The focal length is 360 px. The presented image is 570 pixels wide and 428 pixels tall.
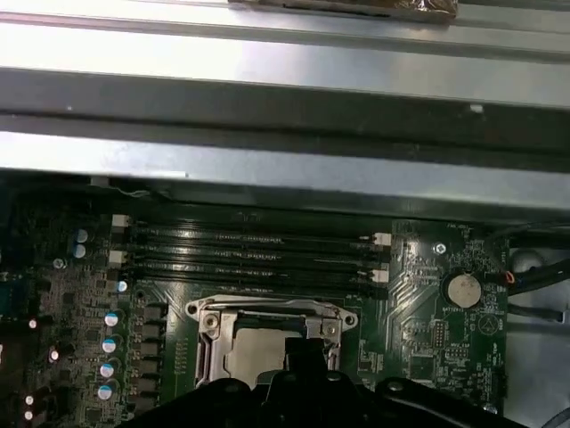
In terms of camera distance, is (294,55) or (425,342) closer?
(425,342)

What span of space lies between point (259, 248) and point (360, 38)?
16.3cm

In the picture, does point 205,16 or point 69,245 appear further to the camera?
point 205,16

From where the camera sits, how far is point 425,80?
24.5 cm

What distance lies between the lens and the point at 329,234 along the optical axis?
21.2 centimetres

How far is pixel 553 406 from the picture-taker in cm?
22.3

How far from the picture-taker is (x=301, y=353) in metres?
0.132

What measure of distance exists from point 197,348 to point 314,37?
219mm

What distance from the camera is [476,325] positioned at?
21.2 cm

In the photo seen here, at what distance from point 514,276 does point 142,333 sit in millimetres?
229

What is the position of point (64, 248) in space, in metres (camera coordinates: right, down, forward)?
(-0.131, 0.018, 0.211)

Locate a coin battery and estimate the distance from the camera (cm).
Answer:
[462, 289], 20.7 cm

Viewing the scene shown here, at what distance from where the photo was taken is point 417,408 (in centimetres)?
10.0

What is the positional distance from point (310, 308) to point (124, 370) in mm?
116

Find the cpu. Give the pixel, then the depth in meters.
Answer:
(252, 355), 0.202 meters

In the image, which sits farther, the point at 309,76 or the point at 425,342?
the point at 309,76

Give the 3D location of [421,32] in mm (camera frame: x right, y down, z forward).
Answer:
(98, -130, 246)

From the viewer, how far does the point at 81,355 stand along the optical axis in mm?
207

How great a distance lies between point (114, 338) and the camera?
8.03 inches
